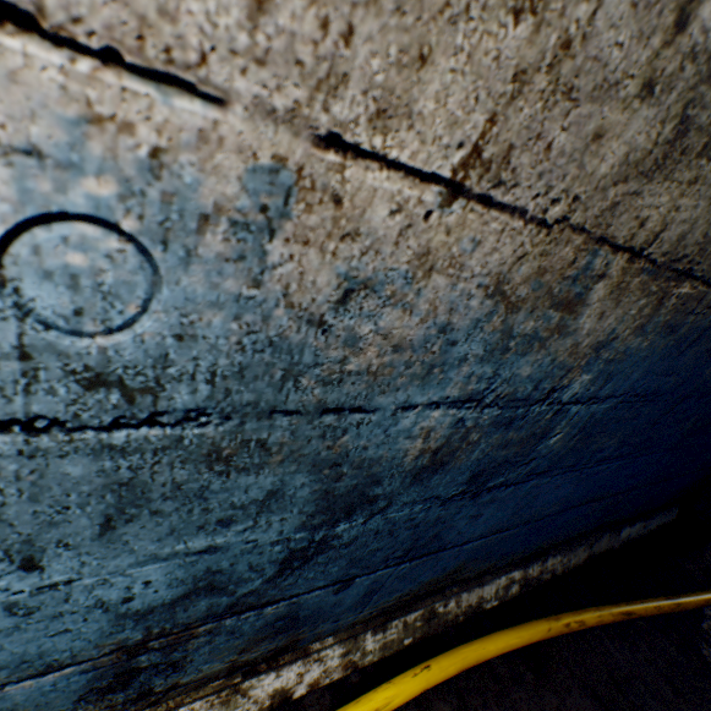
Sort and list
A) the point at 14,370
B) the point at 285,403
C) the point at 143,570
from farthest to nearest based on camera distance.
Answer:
the point at 143,570
the point at 285,403
the point at 14,370

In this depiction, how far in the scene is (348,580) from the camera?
106 cm

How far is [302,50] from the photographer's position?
0.30 meters

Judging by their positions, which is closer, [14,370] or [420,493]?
[14,370]

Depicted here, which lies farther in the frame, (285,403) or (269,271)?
(285,403)

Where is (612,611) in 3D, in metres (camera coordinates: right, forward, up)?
(1.33, 2.04, -1.33)

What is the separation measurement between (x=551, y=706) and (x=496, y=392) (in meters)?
1.68

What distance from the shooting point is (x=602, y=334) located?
802mm

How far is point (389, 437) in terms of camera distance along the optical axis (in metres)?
0.70

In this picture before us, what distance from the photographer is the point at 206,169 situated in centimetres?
32

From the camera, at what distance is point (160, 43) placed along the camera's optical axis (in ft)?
0.87

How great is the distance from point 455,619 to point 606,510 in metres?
1.01

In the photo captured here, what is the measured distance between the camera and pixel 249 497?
2.05ft

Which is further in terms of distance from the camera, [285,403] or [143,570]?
[143,570]

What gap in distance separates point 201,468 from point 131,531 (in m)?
0.15

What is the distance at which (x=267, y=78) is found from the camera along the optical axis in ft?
0.99

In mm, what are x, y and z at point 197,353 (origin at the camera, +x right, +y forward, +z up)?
(-172, 421, 2)

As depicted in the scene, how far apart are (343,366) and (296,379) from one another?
66 mm

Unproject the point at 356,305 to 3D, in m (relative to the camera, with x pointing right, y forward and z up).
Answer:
(0.00, 0.48, 0.06)

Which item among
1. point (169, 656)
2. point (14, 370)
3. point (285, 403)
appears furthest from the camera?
point (169, 656)

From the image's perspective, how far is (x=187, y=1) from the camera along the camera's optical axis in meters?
0.26

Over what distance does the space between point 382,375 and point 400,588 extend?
3.55 feet

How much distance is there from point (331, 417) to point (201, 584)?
0.45m
